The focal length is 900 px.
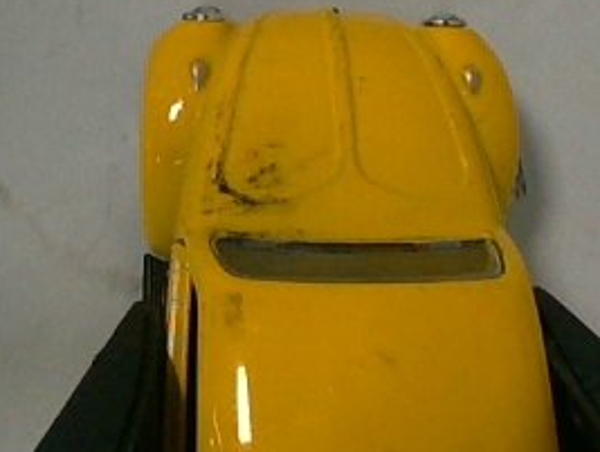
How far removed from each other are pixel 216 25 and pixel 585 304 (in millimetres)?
68

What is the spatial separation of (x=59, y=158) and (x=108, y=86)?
0.013 meters

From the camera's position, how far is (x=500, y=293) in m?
0.090

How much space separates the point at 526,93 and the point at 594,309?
0.113 feet

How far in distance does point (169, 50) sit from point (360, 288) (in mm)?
41

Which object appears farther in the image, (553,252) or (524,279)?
(553,252)

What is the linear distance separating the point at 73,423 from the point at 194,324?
16mm

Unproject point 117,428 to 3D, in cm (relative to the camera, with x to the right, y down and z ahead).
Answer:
(-1.6, 1.8, 8.2)

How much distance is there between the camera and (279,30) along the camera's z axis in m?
0.107

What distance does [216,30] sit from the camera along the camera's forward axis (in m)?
0.110

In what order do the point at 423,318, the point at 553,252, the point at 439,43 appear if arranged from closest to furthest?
1. the point at 423,318
2. the point at 439,43
3. the point at 553,252

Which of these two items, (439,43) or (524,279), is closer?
(524,279)

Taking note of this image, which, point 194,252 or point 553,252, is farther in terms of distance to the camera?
point 553,252

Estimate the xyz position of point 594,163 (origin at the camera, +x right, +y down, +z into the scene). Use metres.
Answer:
(0.045, -0.010, 0.142)

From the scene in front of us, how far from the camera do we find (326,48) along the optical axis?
106 millimetres

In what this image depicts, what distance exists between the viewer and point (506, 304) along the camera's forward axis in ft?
0.293

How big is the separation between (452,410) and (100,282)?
0.190 feet

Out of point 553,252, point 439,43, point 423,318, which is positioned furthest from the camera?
point 553,252

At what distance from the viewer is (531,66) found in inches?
5.70

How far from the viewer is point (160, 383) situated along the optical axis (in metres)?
0.089

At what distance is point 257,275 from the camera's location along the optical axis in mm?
88

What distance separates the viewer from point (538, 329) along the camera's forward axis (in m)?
0.089

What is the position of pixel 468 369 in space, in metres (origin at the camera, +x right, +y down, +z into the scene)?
(0.015, 0.013, 0.085)
